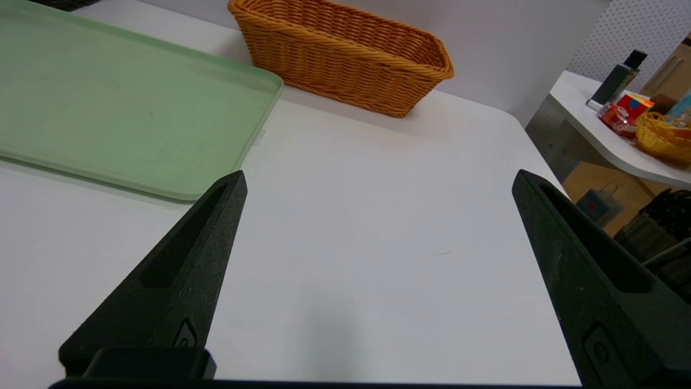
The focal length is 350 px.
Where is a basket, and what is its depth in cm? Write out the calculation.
Pixel: (341, 53)
Edge pixels: (237, 20), (437, 82)
Size in the image = √((437 − 237)² + (82 − 20)²) = 209 px
Physical size ≈ 25.2 cm
Distance = focal length × physical size ÷ size in the image = 350 × 25.2 ÷ 209 = 42.2 cm
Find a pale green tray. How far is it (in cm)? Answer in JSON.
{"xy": [135, 112], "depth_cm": 34.4}
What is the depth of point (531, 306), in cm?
29.2
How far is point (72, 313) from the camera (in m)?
0.195
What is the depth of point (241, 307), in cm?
22.5
